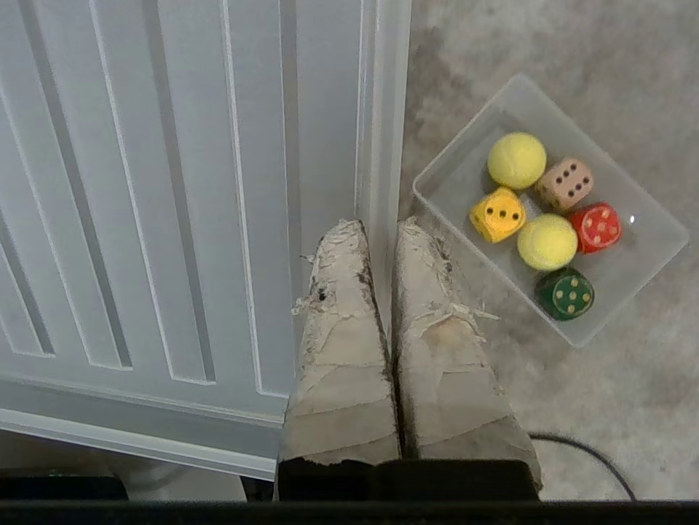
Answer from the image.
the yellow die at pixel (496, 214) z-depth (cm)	53.1
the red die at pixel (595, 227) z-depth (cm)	52.4
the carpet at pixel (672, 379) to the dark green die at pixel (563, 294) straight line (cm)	20.2
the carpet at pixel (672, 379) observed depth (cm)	58.6
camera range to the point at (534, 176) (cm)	53.0
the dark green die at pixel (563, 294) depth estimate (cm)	52.8
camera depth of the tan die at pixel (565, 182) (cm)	53.1
